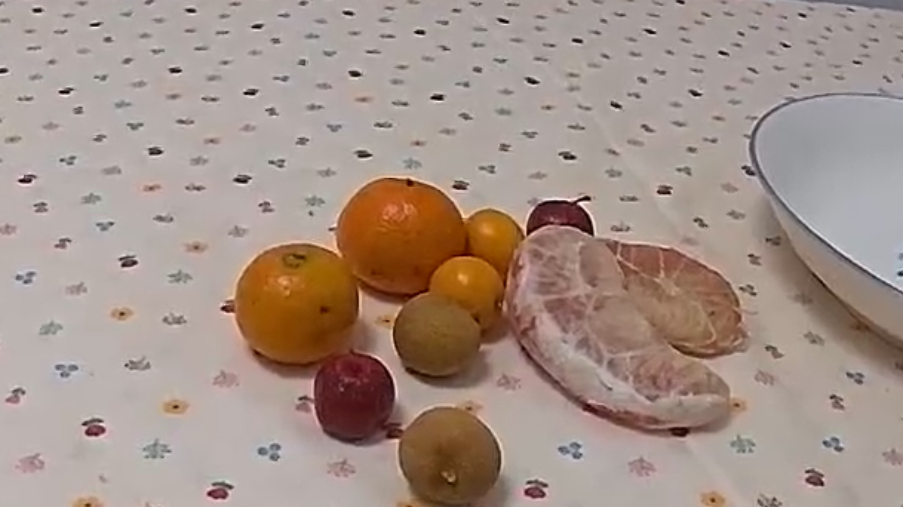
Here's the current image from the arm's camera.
[request] Hey, how wide's the brown fruit at (x=447, y=449)? (in m)
[reply] 0.027
[request] What depth does the camera see the brown fruit at (x=447, y=449) at? (in m)
[reply] 0.295
